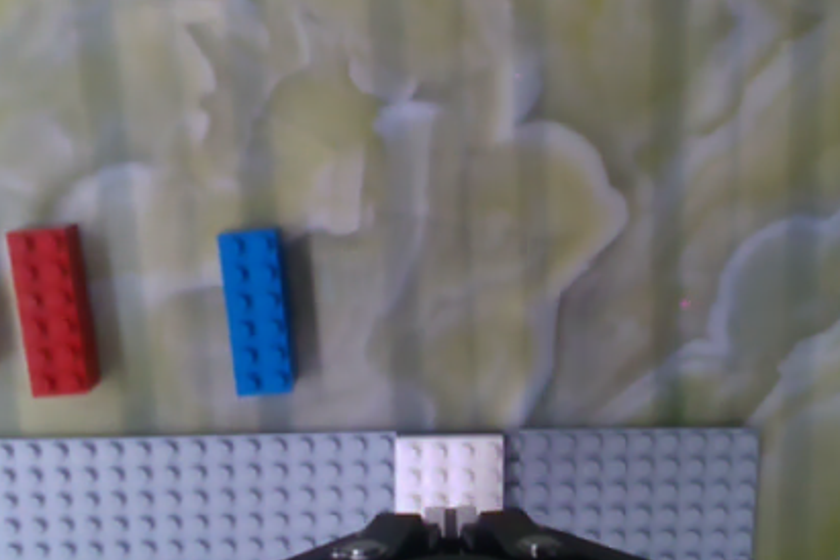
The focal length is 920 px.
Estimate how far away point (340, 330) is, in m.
0.275
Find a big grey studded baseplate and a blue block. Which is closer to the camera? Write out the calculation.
Big grey studded baseplate: pixel (640, 489), depth: about 28.7 cm
Blue block: pixel (250, 248), depth: about 26.0 cm
Comparison: 26.0 < 28.7
Closer: blue block
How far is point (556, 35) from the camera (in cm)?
26.2
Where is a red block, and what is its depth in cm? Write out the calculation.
Pixel: (45, 256)
Endpoints: (42, 229), (67, 393)
Size in the image = sqrt((67 - 42)^2 + (393 - 229)^2) = 166 px
Physical size: about 4.7 cm
Distance = focal length * physical size / size in the image = 920 * 4.7 / 166 = 26.0 cm
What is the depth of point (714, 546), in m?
0.292
